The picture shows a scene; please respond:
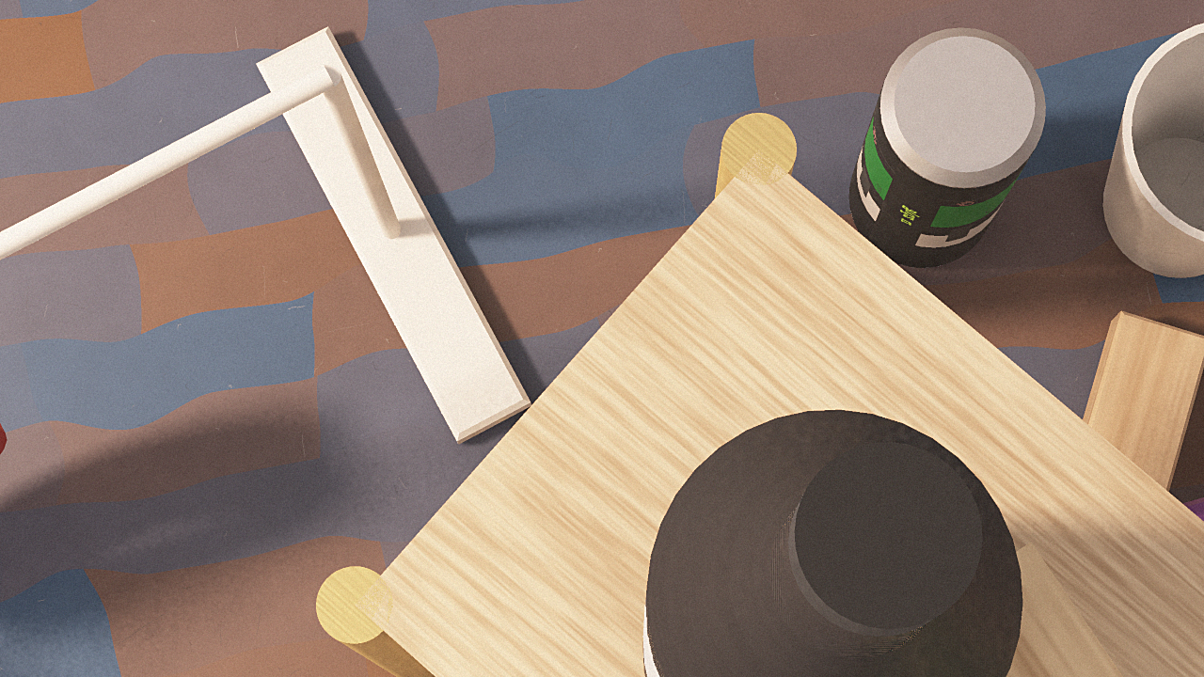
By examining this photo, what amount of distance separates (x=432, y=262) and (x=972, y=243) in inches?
7.67

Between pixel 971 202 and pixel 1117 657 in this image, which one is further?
pixel 971 202

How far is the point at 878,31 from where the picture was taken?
0.996 meters

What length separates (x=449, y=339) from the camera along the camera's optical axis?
96.5cm

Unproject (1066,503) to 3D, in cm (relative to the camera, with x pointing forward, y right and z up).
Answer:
(72.9, 12.7, -4.5)

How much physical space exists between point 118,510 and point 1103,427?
0.355 metres

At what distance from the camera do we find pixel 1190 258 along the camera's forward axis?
0.917 m

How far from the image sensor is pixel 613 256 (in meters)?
0.982

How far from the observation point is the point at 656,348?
2.420 feet

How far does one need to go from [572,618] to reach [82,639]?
29.6 centimetres

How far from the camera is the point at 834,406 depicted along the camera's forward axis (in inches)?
28.90

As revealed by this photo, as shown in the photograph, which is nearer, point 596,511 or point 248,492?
point 596,511

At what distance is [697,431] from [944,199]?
0.175 metres

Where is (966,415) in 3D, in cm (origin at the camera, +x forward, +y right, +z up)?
(73.3, 10.0, -2.1)

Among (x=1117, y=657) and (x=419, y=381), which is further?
(x=419, y=381)

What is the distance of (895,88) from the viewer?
2.800 ft

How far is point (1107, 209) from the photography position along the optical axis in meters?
0.966

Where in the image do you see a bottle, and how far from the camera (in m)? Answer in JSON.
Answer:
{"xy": [833, 558], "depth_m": 0.426}
